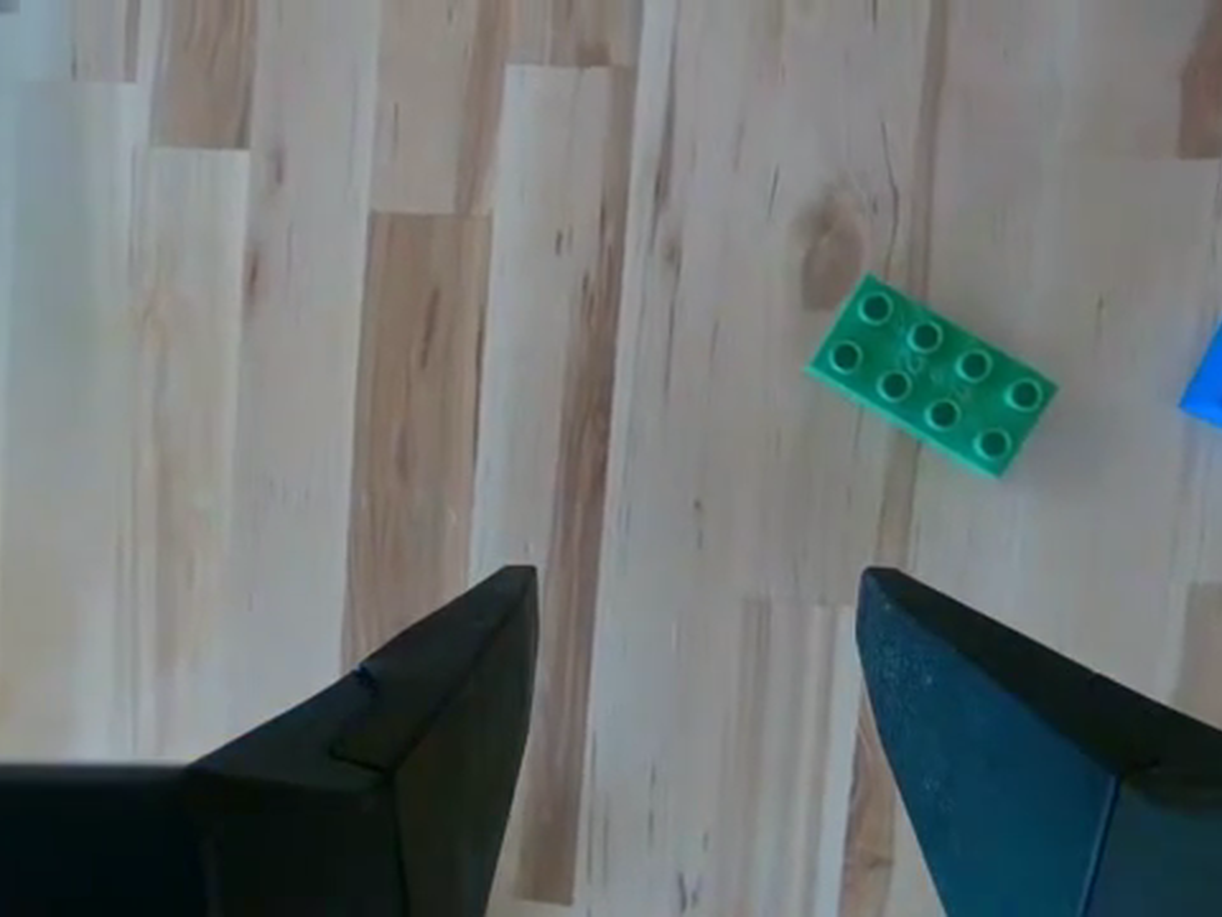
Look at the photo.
Is the green block at pixel [899, 357] too wide to fit in the gripper, which opens to 42 mm?
[A] No
[B] Yes
=> A
Horizontal centring check: should the green block at pixel [899, 357] move left or right, with the camera held still?
[A] left
[B] right
=> A
